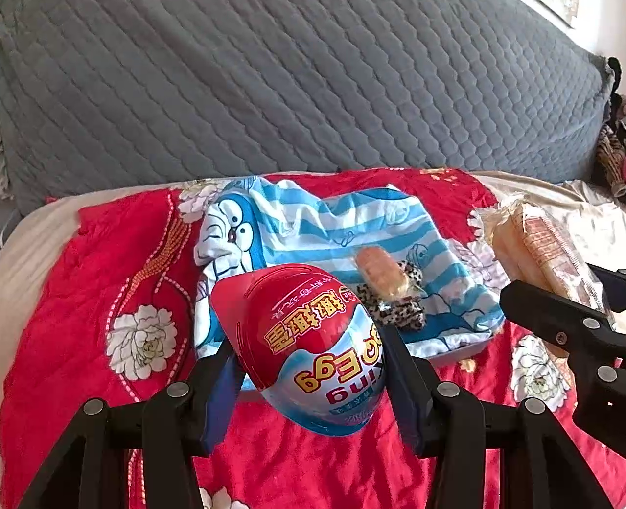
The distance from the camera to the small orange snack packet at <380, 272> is 324 millimetres.
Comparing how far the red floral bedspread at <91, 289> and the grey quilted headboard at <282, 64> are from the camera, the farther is the grey quilted headboard.
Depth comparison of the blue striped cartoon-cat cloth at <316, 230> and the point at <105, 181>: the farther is the point at <105, 181>.
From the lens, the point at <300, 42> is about 478 millimetres away.
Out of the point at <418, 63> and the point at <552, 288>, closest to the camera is the point at <552, 288>.
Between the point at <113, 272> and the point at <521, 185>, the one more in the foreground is the point at <113, 272>.
